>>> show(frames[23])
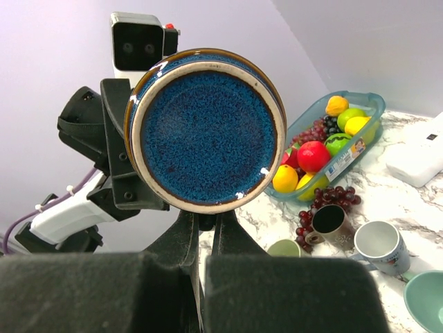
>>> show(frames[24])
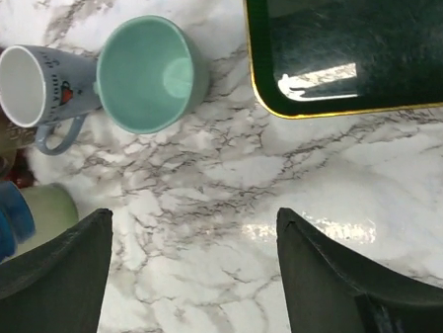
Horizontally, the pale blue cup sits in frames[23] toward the right.
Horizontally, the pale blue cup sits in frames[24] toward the left.
